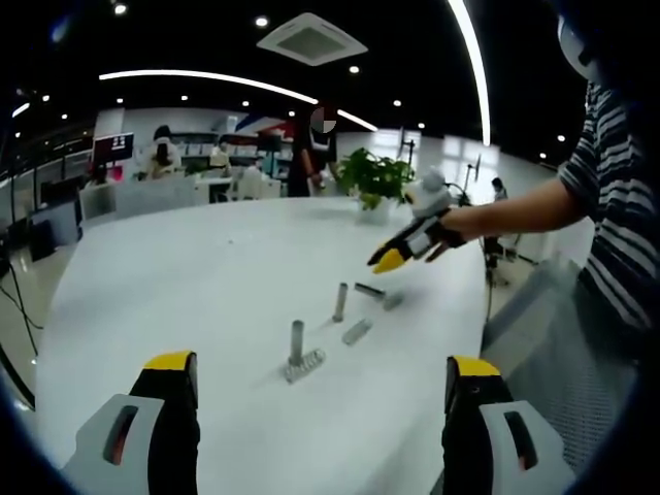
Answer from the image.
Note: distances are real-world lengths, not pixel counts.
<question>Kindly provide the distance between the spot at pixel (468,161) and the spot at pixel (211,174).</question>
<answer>193.6 in.</answer>
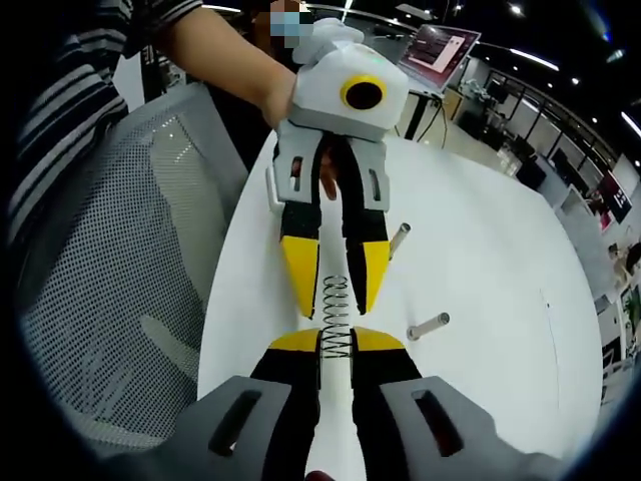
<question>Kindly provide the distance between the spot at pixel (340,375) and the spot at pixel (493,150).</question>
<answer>222.1 in.</answer>
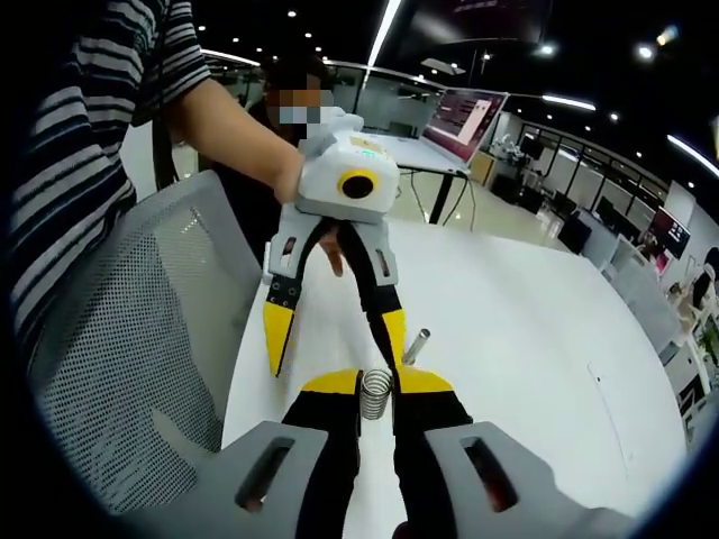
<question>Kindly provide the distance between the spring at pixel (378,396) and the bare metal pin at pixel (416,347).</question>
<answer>5.5 in.</answer>
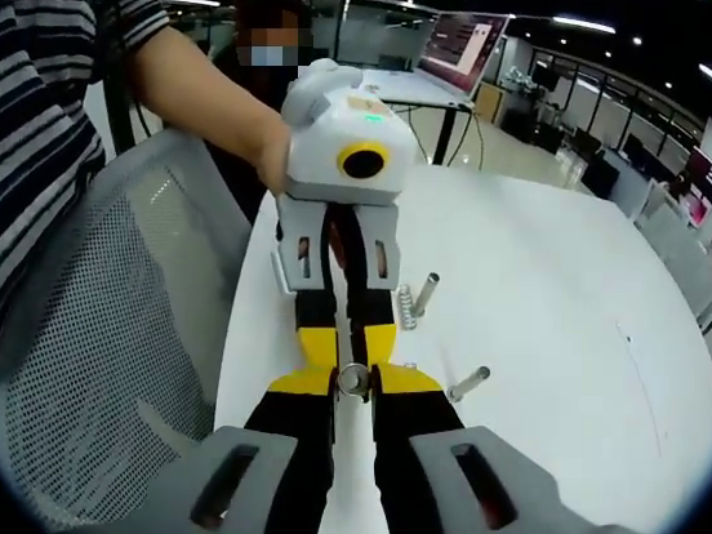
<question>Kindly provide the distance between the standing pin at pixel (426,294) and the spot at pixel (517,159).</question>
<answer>159.4 in.</answer>
